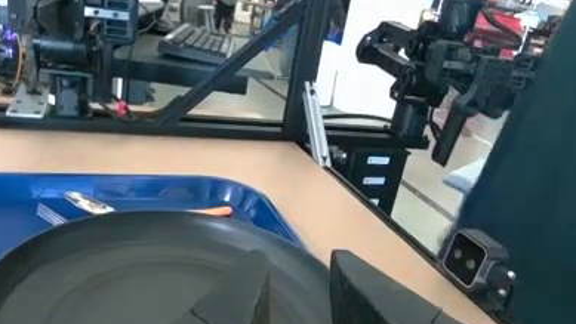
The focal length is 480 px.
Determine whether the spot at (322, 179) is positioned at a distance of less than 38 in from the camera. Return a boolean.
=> true
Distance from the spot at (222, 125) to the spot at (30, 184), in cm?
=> Close to 37.2 cm.
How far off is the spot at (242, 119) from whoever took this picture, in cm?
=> Approximately 84.0 cm.
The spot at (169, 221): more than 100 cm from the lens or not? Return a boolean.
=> false
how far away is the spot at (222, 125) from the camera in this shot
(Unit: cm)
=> 78.9 cm, roughly.
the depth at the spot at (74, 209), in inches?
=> About 18.1 in from the camera.
